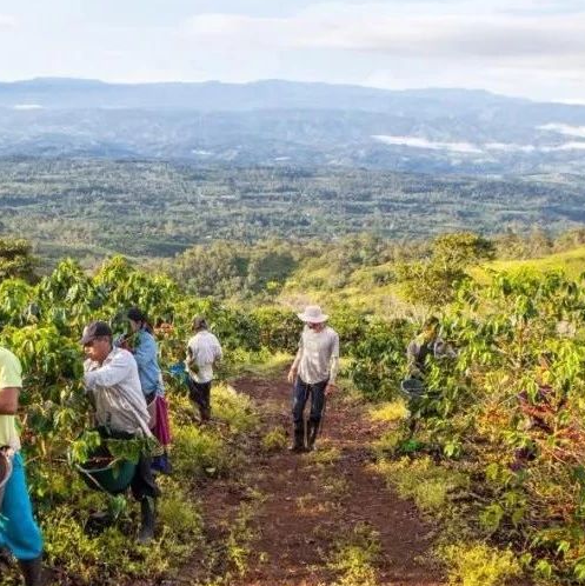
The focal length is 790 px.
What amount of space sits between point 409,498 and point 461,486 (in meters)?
0.49

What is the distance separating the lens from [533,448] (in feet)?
21.2

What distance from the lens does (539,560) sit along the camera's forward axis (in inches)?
222

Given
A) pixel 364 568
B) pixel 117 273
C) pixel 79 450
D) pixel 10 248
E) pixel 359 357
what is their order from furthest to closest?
pixel 10 248 > pixel 359 357 > pixel 117 273 > pixel 364 568 > pixel 79 450

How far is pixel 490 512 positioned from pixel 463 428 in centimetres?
131

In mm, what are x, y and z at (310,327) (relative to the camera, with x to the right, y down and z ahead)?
(175, 349, 8070)

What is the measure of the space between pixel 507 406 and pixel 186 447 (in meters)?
3.08

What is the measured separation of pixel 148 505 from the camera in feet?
18.2

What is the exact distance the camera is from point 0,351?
405 cm

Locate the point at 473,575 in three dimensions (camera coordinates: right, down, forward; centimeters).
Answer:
(117, 183, 532)

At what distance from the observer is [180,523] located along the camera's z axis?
598 cm

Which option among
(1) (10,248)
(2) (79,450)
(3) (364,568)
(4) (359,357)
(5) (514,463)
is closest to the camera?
(2) (79,450)

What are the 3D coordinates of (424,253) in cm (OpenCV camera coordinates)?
(1202, -363, 7325)

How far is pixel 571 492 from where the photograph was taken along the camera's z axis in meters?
5.97

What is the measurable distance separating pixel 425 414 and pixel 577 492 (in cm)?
213

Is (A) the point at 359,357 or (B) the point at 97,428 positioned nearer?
(B) the point at 97,428

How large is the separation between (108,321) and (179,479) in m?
1.93

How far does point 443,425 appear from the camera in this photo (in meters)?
7.26

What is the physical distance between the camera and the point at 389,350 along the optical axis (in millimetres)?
13156

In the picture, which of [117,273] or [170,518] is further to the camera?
[117,273]

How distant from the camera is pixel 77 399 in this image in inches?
200

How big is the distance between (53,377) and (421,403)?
4.02 meters

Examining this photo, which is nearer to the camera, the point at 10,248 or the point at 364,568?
the point at 364,568
